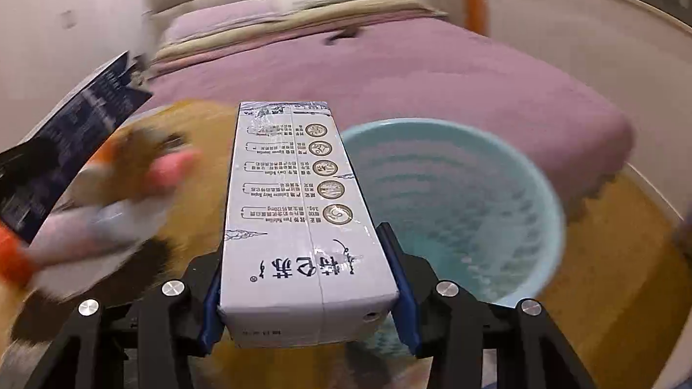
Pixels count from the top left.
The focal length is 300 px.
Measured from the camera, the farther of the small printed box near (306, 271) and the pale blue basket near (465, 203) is the pale blue basket.
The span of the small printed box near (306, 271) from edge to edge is 5.5 cm.
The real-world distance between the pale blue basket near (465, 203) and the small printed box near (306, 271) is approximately 35.4 cm.
